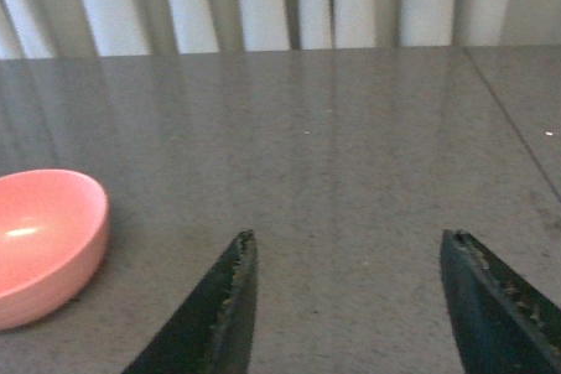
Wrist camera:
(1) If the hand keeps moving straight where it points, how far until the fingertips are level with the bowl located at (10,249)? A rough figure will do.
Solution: That'd be 0.19 metres.
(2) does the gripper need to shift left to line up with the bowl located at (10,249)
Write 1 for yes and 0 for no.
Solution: 1
